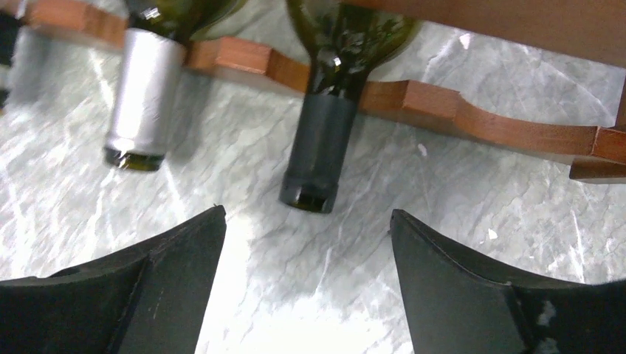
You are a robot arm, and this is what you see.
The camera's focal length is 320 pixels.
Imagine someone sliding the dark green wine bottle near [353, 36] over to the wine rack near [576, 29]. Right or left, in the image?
Right.
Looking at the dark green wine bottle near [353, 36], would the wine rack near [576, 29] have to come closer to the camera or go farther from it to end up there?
Farther.
